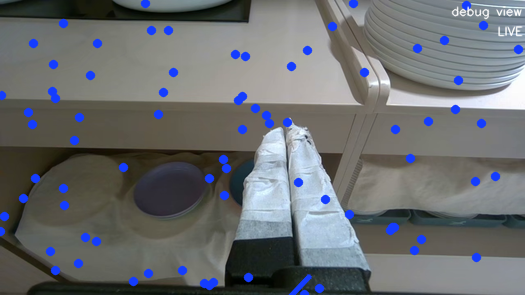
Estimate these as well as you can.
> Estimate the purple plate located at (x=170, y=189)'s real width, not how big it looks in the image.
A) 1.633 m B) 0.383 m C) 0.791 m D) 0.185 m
D) 0.185 m
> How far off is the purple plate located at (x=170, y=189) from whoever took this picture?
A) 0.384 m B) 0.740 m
B) 0.740 m
